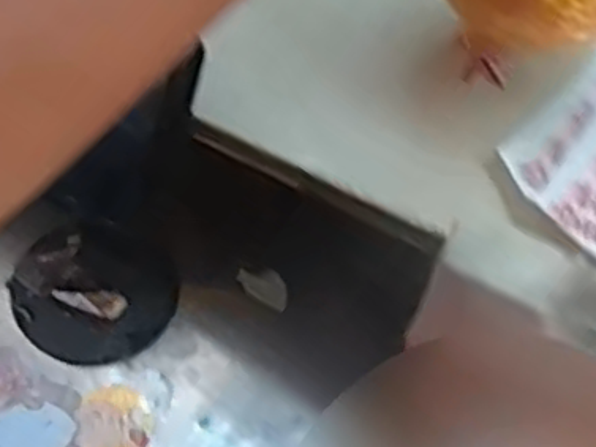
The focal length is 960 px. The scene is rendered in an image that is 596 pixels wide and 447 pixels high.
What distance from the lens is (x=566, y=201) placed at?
0.42 m

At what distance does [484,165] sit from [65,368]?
0.795 ft

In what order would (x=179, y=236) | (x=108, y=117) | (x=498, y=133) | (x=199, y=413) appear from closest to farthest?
(x=108, y=117) < (x=498, y=133) < (x=199, y=413) < (x=179, y=236)

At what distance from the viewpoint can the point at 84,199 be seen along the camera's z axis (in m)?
0.56

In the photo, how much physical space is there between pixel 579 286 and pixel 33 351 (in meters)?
0.29

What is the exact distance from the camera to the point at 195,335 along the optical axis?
530mm

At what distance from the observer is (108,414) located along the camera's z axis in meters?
0.50

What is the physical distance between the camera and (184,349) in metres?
0.52

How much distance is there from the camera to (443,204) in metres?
0.43

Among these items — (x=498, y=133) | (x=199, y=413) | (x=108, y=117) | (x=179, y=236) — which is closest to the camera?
(x=108, y=117)

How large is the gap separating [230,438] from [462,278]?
0.573 ft

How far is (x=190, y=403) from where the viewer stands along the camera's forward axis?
0.51m

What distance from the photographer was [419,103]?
0.48 m

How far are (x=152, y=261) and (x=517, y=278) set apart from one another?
0.24 meters

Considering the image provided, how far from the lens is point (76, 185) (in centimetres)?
55.7

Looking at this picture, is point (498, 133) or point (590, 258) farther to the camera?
point (498, 133)

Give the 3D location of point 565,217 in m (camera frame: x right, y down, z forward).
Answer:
(0.115, -0.003, 0.413)

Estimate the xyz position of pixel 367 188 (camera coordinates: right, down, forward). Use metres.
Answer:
(0.032, -0.016, 0.438)

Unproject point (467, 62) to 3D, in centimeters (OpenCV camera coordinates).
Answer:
(8.5, -8.1, 48.4)

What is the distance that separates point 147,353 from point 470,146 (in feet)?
0.68

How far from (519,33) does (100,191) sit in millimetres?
265

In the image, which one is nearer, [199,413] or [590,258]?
[590,258]
